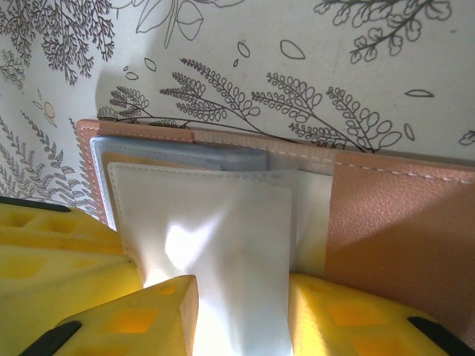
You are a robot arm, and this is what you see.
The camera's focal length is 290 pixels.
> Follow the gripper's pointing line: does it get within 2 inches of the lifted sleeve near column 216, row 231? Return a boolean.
true
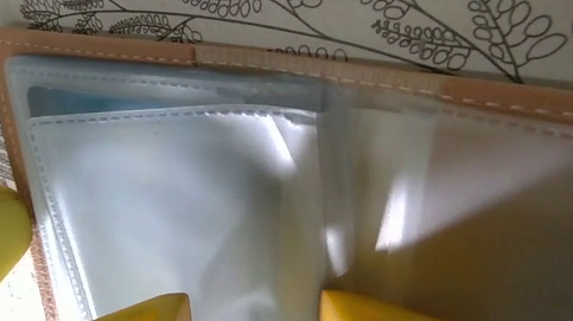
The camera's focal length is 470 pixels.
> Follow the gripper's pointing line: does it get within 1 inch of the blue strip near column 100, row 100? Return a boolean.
false
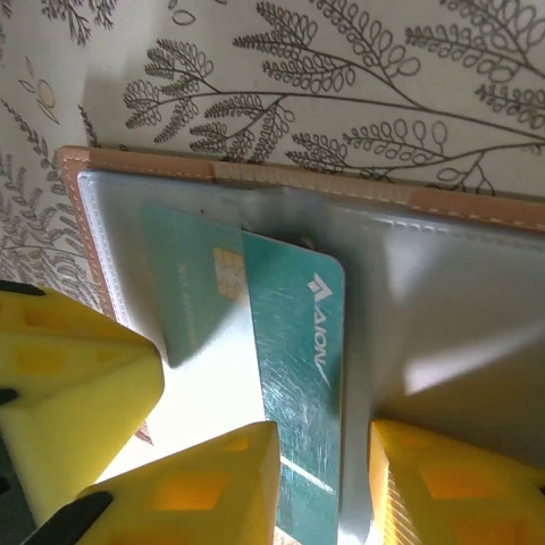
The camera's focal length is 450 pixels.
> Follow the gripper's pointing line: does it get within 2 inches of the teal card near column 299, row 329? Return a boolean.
true
